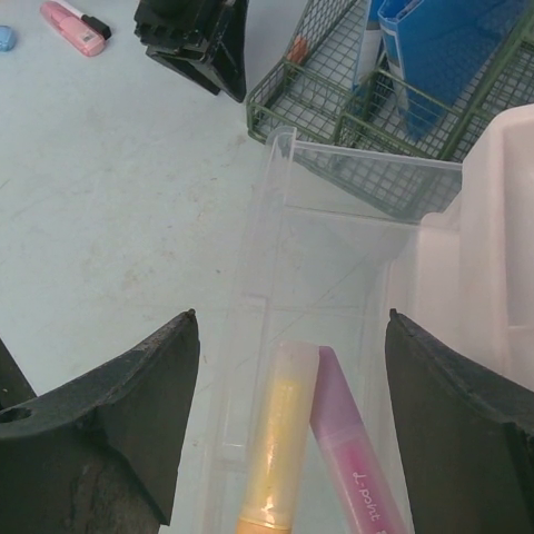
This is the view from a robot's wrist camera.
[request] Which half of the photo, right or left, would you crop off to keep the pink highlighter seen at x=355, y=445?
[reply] left
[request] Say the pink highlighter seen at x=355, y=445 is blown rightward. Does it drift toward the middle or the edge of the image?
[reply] the edge
